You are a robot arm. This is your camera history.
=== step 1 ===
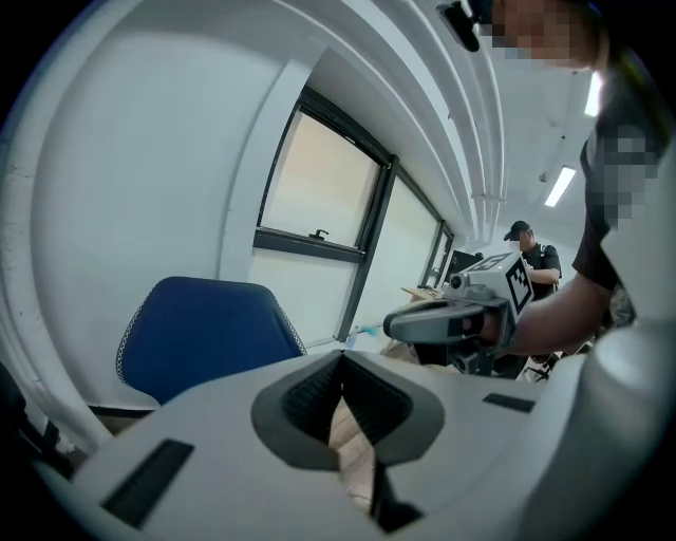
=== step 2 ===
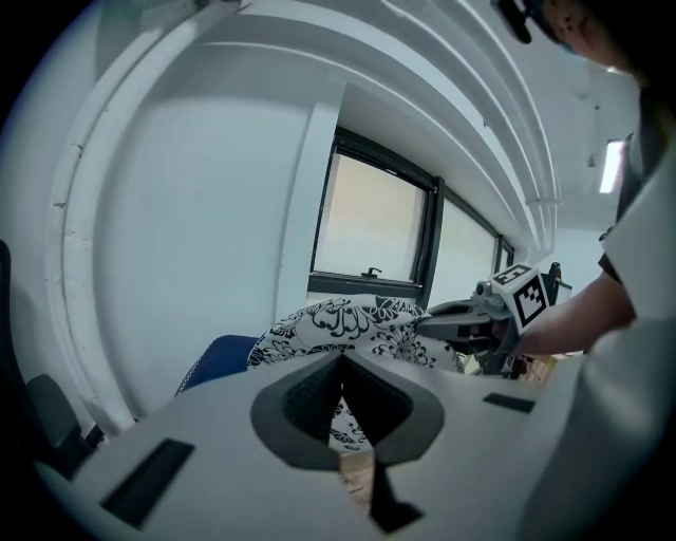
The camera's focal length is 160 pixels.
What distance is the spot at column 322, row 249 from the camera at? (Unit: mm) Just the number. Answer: 889
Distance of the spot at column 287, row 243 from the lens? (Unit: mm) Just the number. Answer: 468
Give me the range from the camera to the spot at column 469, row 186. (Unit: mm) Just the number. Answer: 1004
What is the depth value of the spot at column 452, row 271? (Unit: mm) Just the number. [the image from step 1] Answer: 1549
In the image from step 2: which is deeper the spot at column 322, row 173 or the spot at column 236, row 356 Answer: spot at column 322, row 173
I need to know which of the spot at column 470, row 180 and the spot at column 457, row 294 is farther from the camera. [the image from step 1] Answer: spot at column 470, row 180
